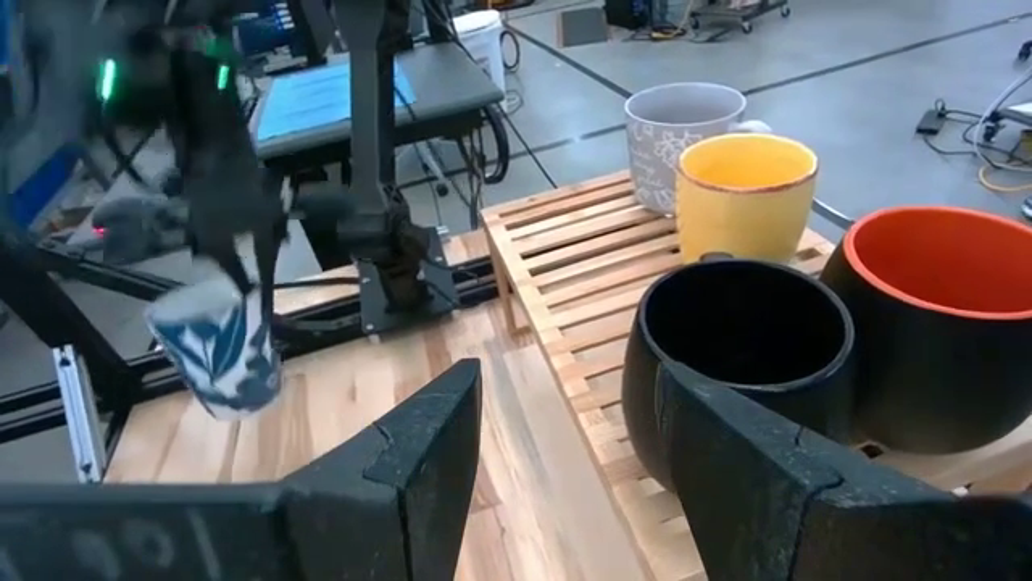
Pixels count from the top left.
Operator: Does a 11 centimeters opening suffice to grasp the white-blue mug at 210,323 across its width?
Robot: yes
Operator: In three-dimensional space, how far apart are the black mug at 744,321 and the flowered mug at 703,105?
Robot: 27.5 centimeters
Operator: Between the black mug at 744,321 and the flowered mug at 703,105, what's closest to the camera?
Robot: the black mug
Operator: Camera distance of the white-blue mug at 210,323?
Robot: 41.5 centimeters
